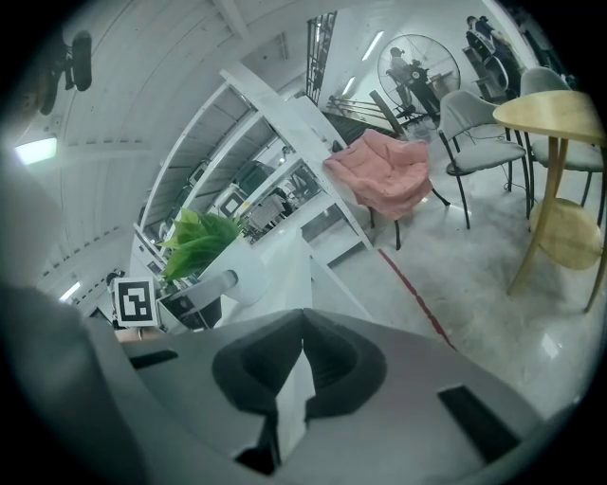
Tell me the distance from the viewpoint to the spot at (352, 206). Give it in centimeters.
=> Approximately 152.6 cm
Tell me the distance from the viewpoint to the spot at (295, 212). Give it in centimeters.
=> Approximately 160.6 cm
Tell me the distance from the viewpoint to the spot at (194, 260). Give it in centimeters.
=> Approximately 19.2 cm
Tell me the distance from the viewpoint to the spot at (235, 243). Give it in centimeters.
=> Approximately 20.5 cm
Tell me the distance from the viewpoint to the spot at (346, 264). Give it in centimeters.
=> Approximately 129.3 cm
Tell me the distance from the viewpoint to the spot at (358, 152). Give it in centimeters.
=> Approximately 120.1 cm
